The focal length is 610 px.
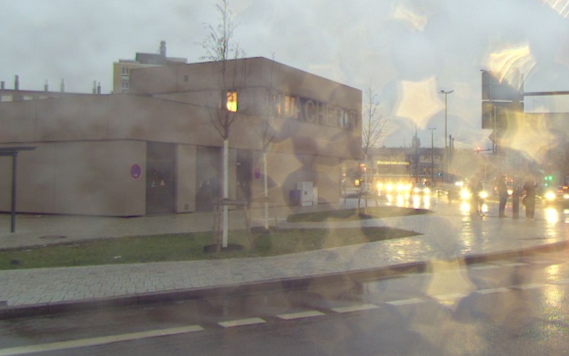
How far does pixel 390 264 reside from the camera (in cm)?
989

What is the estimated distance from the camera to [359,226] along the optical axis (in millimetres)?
18136

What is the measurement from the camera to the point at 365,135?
26203mm

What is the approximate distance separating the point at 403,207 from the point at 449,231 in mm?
11907

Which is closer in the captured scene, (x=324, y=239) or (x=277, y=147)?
(x=324, y=239)

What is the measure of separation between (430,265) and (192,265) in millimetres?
3996

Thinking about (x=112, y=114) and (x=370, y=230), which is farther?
(x=112, y=114)

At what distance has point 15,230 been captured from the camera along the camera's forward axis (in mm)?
18669

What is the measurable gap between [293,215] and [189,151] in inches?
227

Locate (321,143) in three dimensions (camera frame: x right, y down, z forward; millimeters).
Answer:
(2358, -2030, 37608)

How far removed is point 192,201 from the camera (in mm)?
27059

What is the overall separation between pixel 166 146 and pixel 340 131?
16261 mm

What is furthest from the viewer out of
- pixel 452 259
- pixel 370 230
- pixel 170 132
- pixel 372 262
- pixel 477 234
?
pixel 170 132

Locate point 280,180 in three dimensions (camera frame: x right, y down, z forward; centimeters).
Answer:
(-18, 13, 3329)

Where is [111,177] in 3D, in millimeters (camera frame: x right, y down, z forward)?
(-6512, -58, 23927)

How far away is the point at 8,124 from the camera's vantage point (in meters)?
27.0

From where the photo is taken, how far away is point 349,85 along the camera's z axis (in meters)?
40.9

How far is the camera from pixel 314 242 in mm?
13753

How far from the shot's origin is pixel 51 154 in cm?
2562

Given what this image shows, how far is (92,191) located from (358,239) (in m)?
13.7

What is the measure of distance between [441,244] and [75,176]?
17149 mm

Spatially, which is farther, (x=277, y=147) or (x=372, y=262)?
(x=277, y=147)

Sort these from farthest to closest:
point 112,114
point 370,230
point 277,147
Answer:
point 277,147, point 112,114, point 370,230
